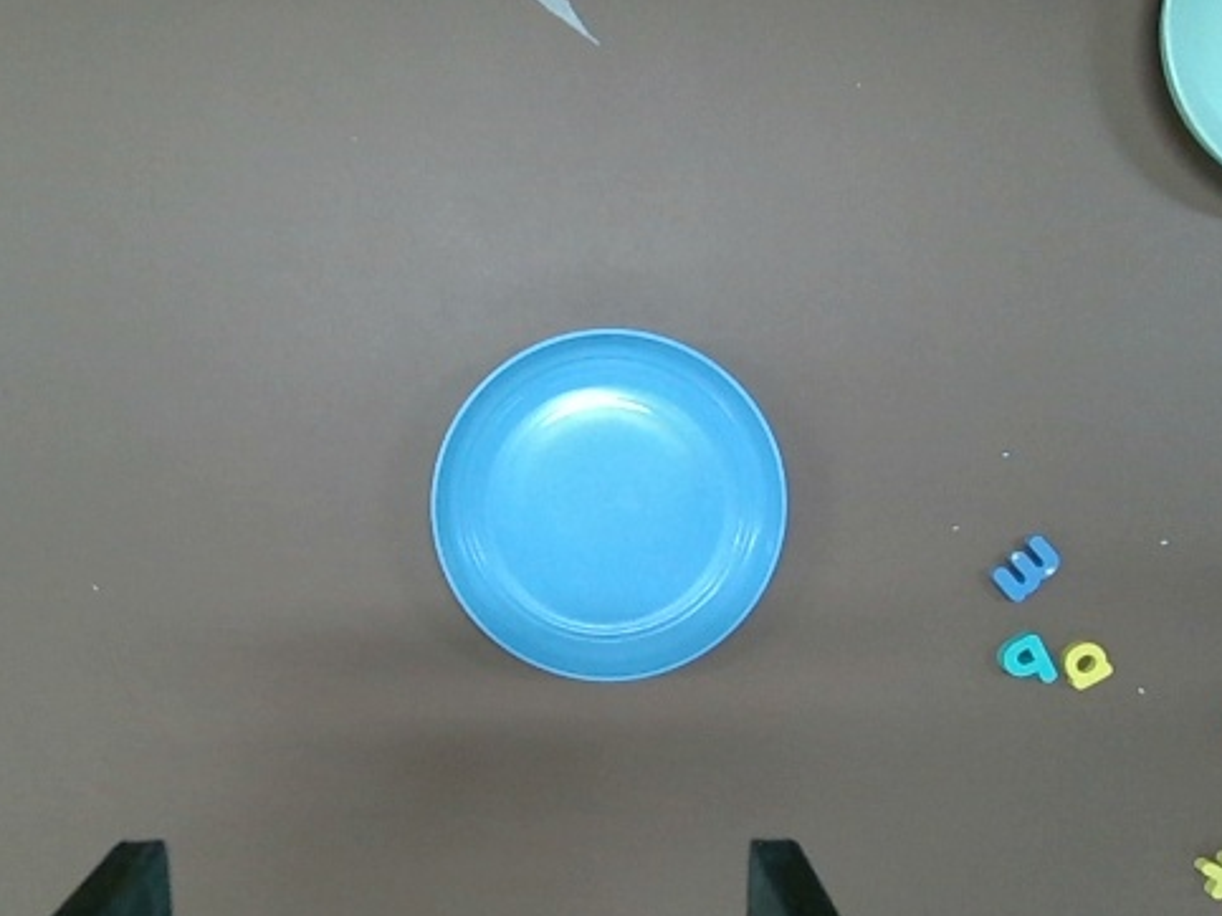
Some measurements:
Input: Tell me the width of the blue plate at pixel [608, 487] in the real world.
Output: 20 centimeters
